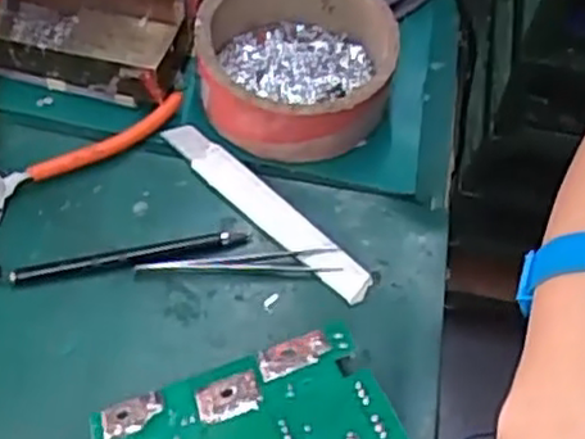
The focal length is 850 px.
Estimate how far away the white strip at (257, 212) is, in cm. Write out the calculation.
Opposite edges: (171, 128), (366, 295)
True size across the line of sight ~ 15.3 cm
Size in the image = sqrt((366 - 171)**2 + (295 - 128)**2) = 257 px
Distance from the camera = focal length * true size / size in the image = 850 * 15.3 / 257 = 50.6 cm
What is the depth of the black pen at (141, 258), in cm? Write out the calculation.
Opposite edges: (6, 279), (249, 237)
True size across the line of sight ~ 14.0 cm
Size in the image = sqrt((249 - 6)**2 + (279 - 237)**2) = 247 px
Distance from the camera = focal length * true size / size in the image = 850 * 14.0 / 247 = 48.2 cm
